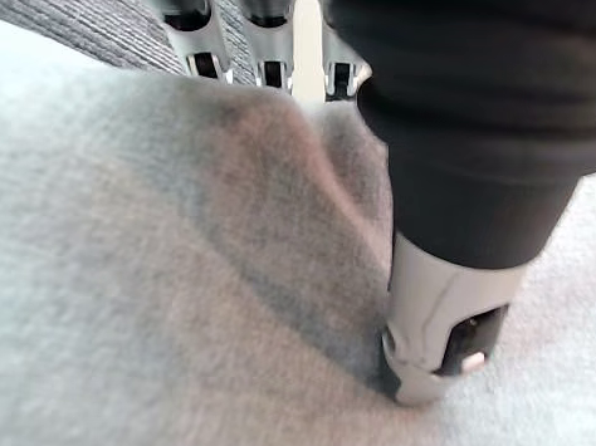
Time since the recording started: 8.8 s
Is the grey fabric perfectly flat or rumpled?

Rumpled, with raised folds

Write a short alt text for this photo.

Black and silver robot fingers press into soft grey fabric.

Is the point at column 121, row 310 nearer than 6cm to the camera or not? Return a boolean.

False

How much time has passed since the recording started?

8.8 seconds

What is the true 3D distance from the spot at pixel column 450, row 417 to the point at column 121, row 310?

About 8.5cm.

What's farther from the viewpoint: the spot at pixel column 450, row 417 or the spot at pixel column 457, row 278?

The spot at pixel column 450, row 417.

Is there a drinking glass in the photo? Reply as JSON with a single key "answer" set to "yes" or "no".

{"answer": "no"}

